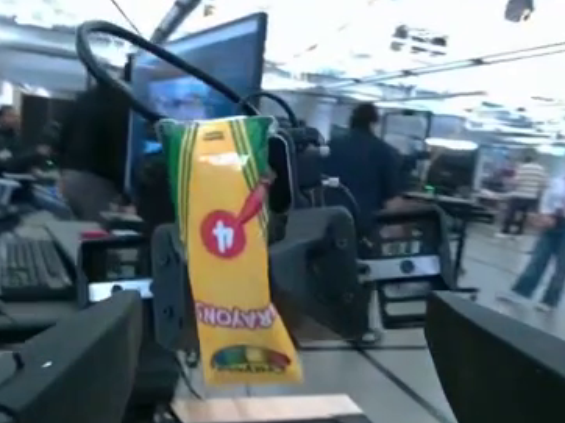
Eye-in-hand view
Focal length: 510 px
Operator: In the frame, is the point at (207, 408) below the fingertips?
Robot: Yes.
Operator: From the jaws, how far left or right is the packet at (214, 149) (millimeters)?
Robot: It's 18 mm left.
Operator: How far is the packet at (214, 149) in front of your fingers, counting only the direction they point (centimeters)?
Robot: About 6.7 cm.
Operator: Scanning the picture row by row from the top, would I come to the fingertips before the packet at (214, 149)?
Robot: No.
